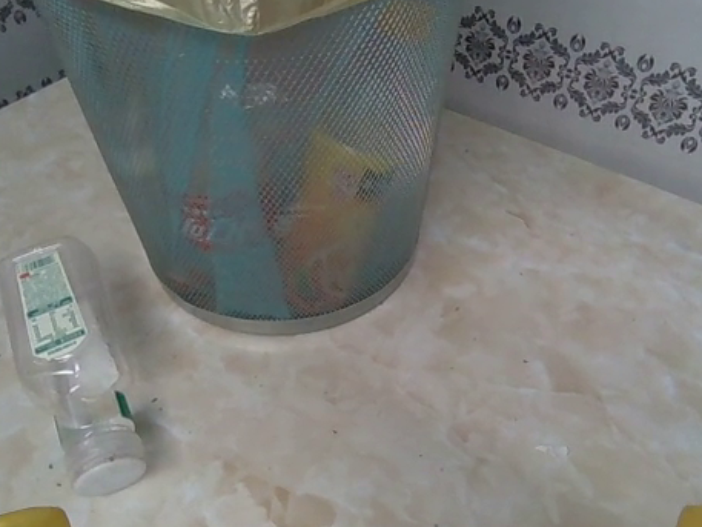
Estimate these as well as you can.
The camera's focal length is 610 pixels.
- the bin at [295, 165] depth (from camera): 31.8 cm
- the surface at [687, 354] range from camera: 41.5 cm
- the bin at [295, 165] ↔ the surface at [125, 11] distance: 10.3 cm
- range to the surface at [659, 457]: 35.9 cm
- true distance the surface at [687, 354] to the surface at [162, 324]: 37.4 cm
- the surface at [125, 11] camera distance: 25.3 cm
